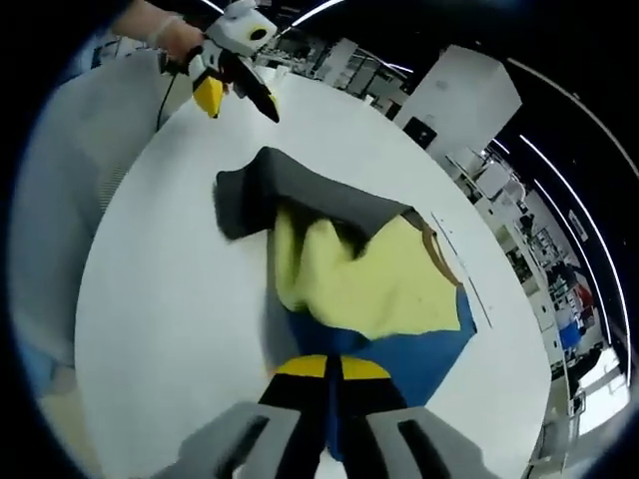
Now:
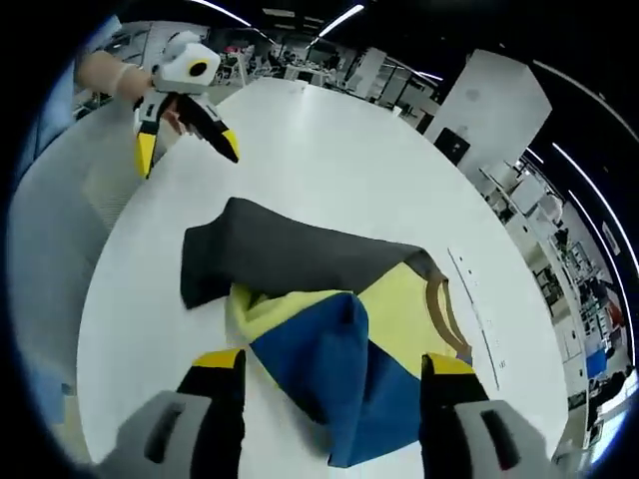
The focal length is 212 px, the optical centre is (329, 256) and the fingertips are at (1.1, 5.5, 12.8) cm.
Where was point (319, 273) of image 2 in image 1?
[339, 216]
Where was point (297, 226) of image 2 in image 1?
[318, 176]
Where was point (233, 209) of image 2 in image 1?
[267, 155]
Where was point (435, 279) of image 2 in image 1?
[427, 231]
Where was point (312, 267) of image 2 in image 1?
[333, 210]
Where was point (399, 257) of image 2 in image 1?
[397, 211]
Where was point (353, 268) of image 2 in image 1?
[365, 215]
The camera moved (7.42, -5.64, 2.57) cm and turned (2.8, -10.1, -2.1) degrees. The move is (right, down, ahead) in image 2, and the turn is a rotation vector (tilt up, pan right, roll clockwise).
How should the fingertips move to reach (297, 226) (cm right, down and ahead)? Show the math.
Match in image 1: (318, 176)
Lens distortion: small
With the camera's turn undone = (318, 176) rotated by (-2.8, 10.1, 2.1) degrees = (358, 187)
Parallax in x = 358 - 297 = 61 px
Pixels from centre = 358 - 329 = 29 px
Depth = (focal length * move right - pixels from centre * move ahead) / parallax = (212 * 7.42 - 29 * 2.57) / 61 = (1573.04 - 74.53) / 61 = 1498.51 / 61 = 24.6 cm
Right of the camera = (x - centre x) * depth / focal length = (297 - 329) * 24.6 / 212 = -3.7 cm
Down from the camera = (y - centre y) * depth / focal length = (226 - 256) * 24.6 / 212 = -3.5 cm
From the fingertips = (right, down, depth) - fingertips = (-3.7, -3.5, 24.6) - (1.1, 5.5, 12.8) = (-4.8, -9.0, 11.8) cm
Between the fingers? no
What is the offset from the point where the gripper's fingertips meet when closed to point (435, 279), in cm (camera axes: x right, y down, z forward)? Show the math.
Match in image 1: (427, 231)
Lens distortion: small
With the camera's turn undone = (427, 231) rotated by (-2.8, 10.1, 2.1) degrees = (477, 244)
Parallax in x = 477 - 435 = 42 px
Pixels from centre = 477 - 329 = 148 px
Depth = (focal length * move right - pixels from centre * move ahead) / parallax = (212 * 7.42 - 148 * 2.57) / 42 = (1573.04 - 380.36) / 42 = 1192.68 / 42 = 28.4 cm
Right of the camera ≈ 15.8 cm
Down from the camera ≈ 3.5 cm
From the fingertips = (right, down, depth) - fingertips = (15.8, 3.5, 28.4) - (1.1, 5.5, 12.8) = (14.7, -2.0, 15.6) cm
Between the fingers? no
